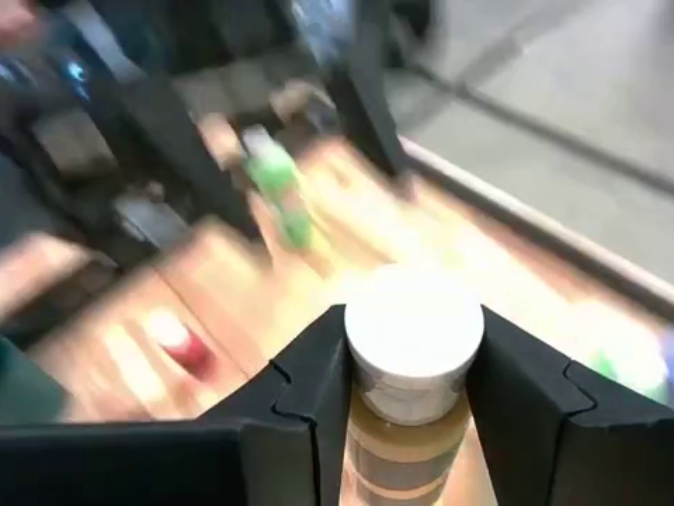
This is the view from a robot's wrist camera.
Input: nearer the camera? the point at <346, 201> or the point at <612, 121>
Use a full sentence.
Output: Of the two, the point at <346, 201> and the point at <612, 121>, the one nearest the camera is the point at <346, 201>.
Input: How far does the camera sit from the point at <198, 368>? Use a full sentence.
Output: Along the camera's viewing axis, the point at <198, 368> is 51.0 centimeters out.
Input: Does the point at <396, 360> lie farther from the camera than the point at <457, 481>? True or false?
Output: False
Input: Find the distance between the point at <353, 373> and the camera. Use a full sentence.
Output: The z-distance from the camera to the point at <353, 373> is 9.2 centimeters.
Input: Depth estimate for the point at <545, 322>, please. Tell me briefly.
Output: The depth of the point at <545, 322> is 48.9 centimeters.
